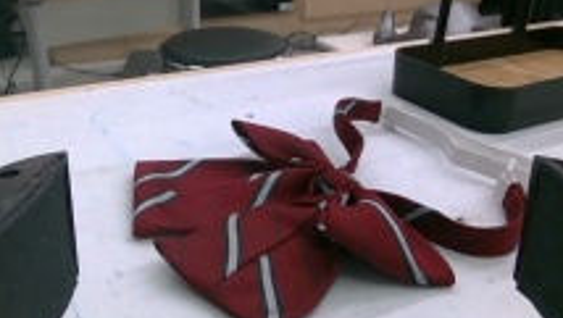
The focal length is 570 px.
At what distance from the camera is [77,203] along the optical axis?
263mm

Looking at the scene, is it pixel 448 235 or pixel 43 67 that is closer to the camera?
pixel 448 235

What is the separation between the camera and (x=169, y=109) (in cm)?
37.4

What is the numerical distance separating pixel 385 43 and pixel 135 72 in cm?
114.9

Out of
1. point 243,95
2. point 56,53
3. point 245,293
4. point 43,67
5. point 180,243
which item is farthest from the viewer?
point 56,53

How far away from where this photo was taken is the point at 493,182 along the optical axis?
0.988 ft

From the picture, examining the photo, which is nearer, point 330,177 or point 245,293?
point 245,293

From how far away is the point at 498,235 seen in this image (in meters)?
0.24

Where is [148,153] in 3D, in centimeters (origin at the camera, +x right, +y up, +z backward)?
(-7.4, 0.3, -31.2)

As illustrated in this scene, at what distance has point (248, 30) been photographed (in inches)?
57.12

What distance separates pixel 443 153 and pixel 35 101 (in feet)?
0.87

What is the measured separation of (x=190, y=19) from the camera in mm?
2020

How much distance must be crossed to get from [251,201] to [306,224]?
3.5 centimetres

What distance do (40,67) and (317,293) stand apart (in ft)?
5.62

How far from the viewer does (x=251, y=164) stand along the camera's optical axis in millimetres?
290

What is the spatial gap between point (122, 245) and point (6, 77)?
2.30 meters

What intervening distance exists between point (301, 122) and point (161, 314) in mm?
188

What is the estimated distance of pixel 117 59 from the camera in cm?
249.7

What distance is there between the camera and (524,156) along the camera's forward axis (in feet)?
1.04

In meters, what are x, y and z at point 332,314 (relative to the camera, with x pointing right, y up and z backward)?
(0.018, -0.055, -0.204)

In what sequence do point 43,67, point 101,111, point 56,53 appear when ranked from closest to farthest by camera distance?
1. point 101,111
2. point 43,67
3. point 56,53

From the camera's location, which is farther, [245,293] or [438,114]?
[438,114]

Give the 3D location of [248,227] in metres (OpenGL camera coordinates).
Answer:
(-0.014, -0.028, -0.233)
